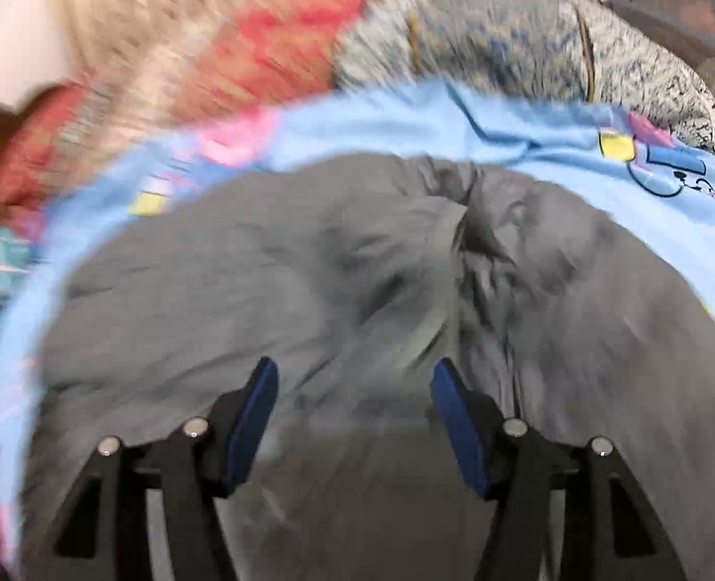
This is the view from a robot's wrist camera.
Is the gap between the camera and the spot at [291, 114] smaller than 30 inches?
yes
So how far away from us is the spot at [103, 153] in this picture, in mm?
478 millimetres
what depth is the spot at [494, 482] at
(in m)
0.062 metres
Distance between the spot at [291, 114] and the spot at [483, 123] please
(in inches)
10.0 inches
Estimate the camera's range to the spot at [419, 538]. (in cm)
13.1 centimetres
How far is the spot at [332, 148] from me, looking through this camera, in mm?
371 millimetres
